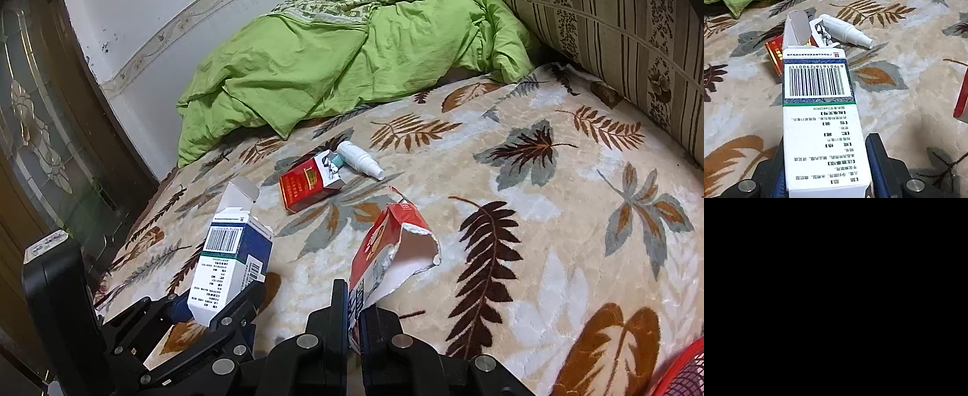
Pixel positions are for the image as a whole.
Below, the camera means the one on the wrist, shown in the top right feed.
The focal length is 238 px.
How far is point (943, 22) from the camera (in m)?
0.373
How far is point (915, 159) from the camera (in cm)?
18.2
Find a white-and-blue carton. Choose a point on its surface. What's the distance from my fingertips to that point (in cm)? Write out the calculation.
Where the fingertips would meet: at (831, 141), depth ≈ 13.1 cm
White-and-blue carton: at (819, 115), depth ≈ 10.3 cm
Ahead = object depth - fingertip depth = 10.3 - 13.1 = -2.8 cm
Right of the fingertips ≈ -0.5 cm
Down from the fingertips ≈ -1.9 cm
Distance = √(ahead² + right² + down²) = √((-2.8)² + (-0.5)² + (-1.9)²) = 3.4 cm
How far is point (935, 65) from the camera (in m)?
0.282
